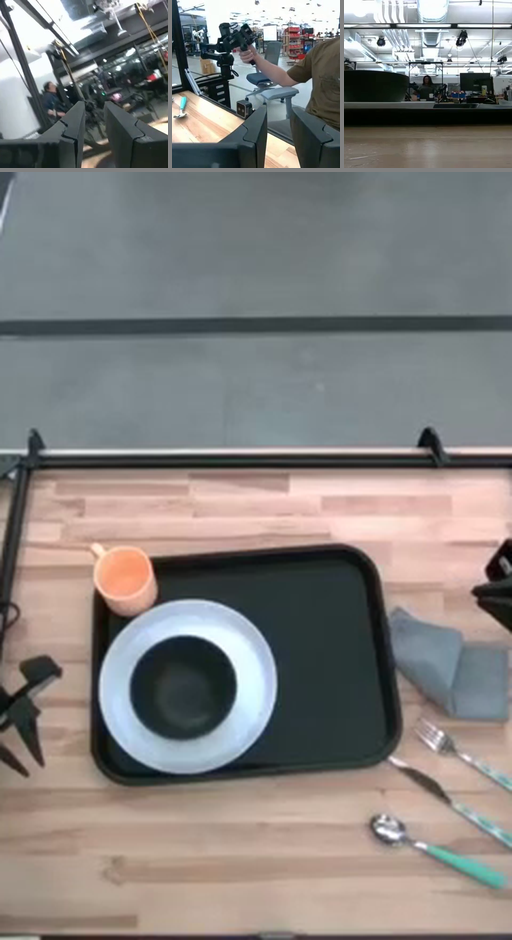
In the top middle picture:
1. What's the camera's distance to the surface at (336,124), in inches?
19.6 inches
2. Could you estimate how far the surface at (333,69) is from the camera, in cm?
51.4 centimetres
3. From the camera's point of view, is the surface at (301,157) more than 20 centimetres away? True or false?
False
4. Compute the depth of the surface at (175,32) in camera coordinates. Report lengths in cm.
67.2 centimetres
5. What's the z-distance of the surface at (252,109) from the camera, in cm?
46.8 centimetres
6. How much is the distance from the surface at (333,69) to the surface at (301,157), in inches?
20.0 inches
